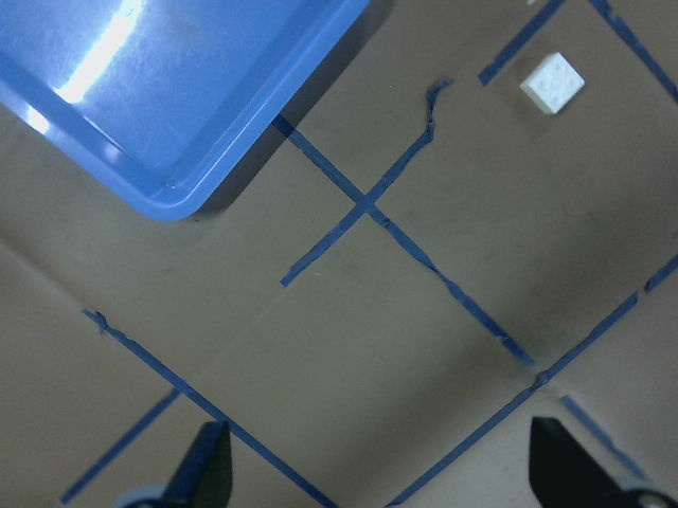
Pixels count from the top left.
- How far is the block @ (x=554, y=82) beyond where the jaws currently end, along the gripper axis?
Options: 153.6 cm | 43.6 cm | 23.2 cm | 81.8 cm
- 23.2 cm
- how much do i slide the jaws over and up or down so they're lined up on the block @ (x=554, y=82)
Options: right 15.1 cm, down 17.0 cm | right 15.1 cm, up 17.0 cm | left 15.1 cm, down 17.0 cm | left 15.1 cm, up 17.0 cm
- right 15.1 cm, up 17.0 cm
